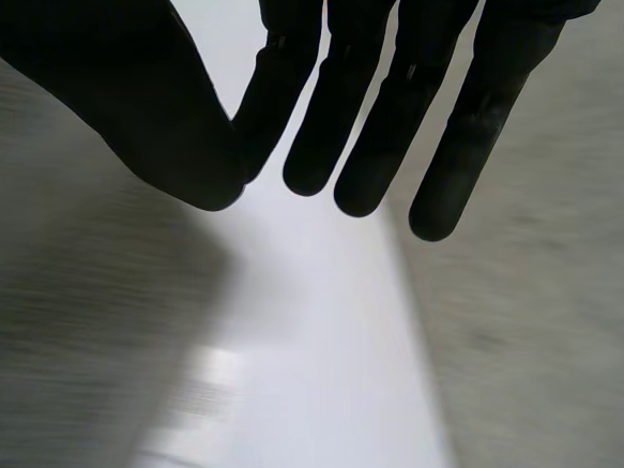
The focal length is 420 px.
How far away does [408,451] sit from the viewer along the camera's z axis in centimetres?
36.1

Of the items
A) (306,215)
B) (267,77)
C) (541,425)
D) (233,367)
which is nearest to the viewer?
(267,77)

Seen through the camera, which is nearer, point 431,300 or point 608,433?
point 608,433

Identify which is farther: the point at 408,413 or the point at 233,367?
the point at 408,413

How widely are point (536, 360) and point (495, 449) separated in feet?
0.331

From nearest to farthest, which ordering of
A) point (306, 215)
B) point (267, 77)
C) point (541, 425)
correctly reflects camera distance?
point (267, 77), point (306, 215), point (541, 425)

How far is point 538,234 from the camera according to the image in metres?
0.458

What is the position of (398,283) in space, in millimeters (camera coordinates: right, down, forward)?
(101, 58, 499)

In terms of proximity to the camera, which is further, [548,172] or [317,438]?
[548,172]

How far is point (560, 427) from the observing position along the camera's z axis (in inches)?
16.26

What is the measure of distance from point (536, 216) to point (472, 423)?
0.762 ft

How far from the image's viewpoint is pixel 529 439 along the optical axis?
42.3cm

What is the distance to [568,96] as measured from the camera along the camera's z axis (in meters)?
0.470

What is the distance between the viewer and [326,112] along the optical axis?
13.6cm

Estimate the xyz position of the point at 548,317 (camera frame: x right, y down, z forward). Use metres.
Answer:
(0.242, 0.086, 0.437)

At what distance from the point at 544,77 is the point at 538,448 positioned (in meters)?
0.399

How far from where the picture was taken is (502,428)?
1.433 feet

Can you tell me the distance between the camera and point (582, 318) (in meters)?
0.423

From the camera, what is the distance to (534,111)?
48.5 cm

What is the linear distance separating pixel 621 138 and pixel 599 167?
3.5cm

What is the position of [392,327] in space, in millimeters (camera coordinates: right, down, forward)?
(81, 94, 428)

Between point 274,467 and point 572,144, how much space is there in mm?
446

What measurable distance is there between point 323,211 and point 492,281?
229mm
